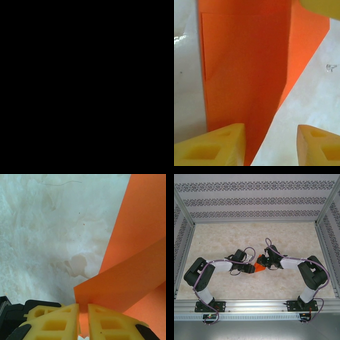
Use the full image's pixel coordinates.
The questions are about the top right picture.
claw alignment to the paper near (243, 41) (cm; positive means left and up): (1, 4)
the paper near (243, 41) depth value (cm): 9
